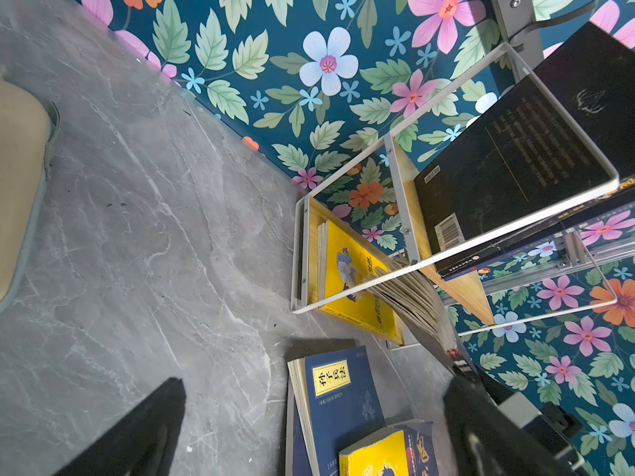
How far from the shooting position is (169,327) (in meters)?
0.269

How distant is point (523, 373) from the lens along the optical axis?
0.766 metres

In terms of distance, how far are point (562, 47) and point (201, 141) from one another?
0.431m

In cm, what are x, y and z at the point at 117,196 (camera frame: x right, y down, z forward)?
(-21.1, -4.1, 28.0)

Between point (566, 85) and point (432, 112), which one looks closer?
point (566, 85)

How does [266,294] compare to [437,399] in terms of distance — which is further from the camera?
[437,399]

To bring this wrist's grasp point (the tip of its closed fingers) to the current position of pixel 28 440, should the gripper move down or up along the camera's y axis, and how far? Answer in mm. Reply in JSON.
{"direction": "down", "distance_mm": 77}

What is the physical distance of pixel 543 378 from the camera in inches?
28.87

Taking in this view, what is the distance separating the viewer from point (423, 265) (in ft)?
0.908

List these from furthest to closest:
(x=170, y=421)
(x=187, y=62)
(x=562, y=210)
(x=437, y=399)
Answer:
(x=437, y=399)
(x=187, y=62)
(x=562, y=210)
(x=170, y=421)

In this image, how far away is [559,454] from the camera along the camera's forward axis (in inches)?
8.43

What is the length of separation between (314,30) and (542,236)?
0.367 metres

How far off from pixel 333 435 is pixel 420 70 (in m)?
0.501

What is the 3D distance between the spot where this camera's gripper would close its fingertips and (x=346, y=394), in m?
0.334

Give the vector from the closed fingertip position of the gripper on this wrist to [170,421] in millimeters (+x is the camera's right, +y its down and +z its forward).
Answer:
(-46, 3, -10)

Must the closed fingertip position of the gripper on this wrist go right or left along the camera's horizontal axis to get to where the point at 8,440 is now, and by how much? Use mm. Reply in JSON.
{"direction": "left", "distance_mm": 202}

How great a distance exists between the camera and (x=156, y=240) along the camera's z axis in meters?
0.291

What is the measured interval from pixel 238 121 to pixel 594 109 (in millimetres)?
456

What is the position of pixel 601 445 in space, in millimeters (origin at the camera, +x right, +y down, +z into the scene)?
(666, 454, 621)

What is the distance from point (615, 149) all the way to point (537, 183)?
0.049 meters

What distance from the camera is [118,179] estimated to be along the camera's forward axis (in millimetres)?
287

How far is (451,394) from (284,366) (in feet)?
0.987

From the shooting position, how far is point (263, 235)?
418mm

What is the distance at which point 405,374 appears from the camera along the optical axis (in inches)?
22.98

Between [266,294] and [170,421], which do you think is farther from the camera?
[266,294]

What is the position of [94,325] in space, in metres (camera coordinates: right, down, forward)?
(-0.191, 0.070, 0.227)

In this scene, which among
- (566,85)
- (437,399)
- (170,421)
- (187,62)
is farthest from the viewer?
(437,399)
